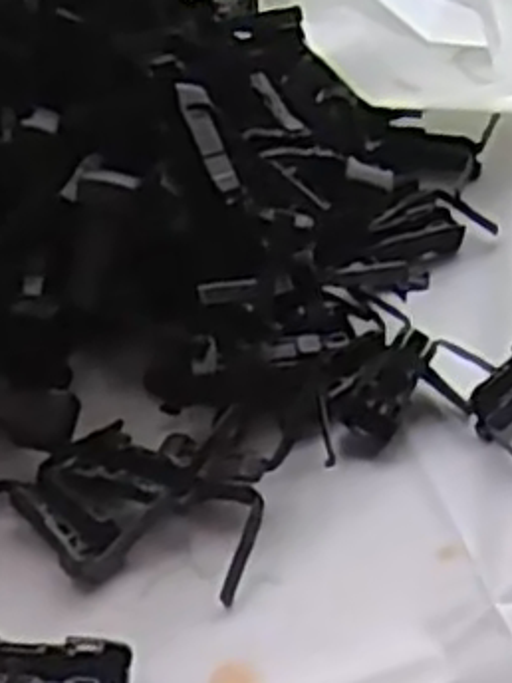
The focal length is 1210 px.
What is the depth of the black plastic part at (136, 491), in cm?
40.9
